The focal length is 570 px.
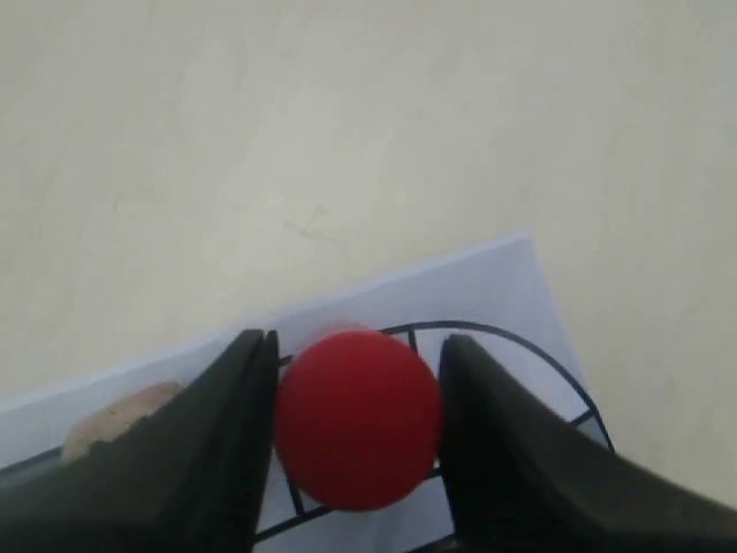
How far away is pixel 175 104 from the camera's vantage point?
7.78 inches

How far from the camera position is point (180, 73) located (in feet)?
0.659

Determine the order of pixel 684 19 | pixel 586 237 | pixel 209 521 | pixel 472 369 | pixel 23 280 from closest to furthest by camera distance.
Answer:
pixel 209 521
pixel 472 369
pixel 23 280
pixel 586 237
pixel 684 19

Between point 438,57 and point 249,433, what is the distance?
164 millimetres

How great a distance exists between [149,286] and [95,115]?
0.206 ft

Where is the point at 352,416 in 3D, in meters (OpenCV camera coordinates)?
(-0.003, 0.032, 0.110)

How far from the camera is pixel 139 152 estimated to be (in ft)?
0.630

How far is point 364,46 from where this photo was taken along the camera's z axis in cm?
21.1

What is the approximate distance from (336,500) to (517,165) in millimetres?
138

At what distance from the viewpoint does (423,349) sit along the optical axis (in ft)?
0.605

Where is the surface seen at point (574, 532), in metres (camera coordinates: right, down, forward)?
(0.019, 0.026, 0.053)

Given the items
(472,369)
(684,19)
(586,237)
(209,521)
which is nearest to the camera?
(209,521)

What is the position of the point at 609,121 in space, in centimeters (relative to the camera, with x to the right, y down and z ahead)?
(9.1, -4.8, 21.3)

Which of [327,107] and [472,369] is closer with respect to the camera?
[472,369]

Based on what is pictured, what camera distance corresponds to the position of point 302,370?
0.370 ft

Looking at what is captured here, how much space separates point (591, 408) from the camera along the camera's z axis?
0.609ft

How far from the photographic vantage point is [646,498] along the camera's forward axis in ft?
0.201

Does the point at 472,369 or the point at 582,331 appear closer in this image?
the point at 472,369

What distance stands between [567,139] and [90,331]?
175 mm

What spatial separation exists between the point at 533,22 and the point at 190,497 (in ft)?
0.700

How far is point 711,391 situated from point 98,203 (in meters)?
0.212

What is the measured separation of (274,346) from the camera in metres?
0.109

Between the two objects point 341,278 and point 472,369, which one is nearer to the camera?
point 472,369
